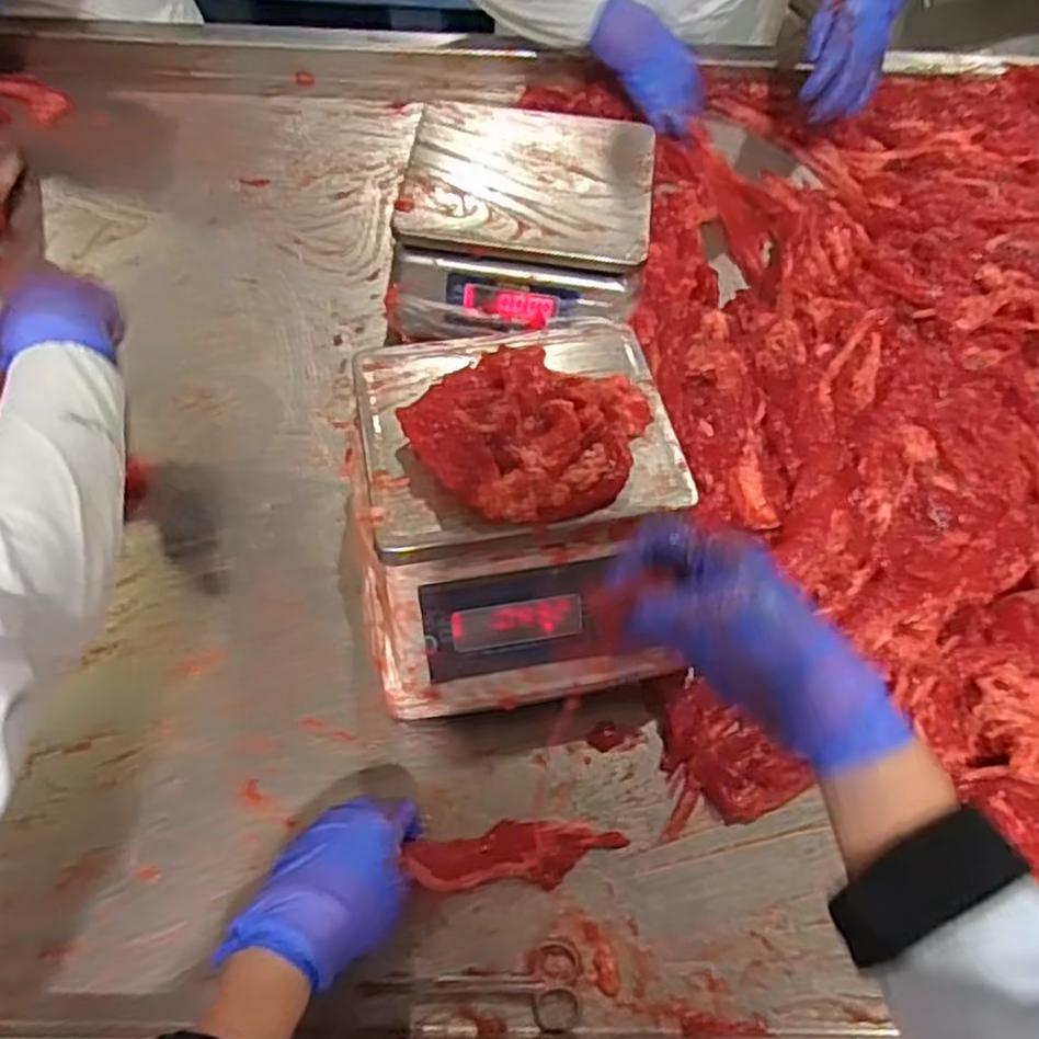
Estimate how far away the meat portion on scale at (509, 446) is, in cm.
52.3
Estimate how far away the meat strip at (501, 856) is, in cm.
53.4
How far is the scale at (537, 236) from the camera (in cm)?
78.0
